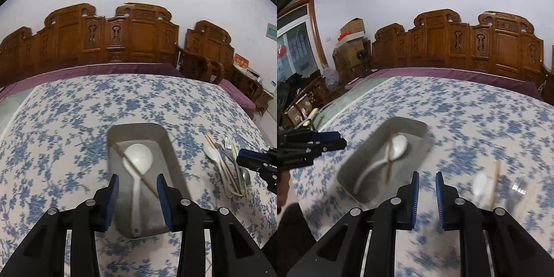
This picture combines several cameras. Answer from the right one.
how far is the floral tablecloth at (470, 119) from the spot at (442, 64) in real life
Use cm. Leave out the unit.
106.9

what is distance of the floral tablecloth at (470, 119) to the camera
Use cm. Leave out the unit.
35.0

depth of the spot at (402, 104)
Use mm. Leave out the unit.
481

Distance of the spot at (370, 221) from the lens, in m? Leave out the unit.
0.063

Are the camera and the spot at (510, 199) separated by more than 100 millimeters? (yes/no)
Yes

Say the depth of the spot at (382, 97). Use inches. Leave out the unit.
22.6

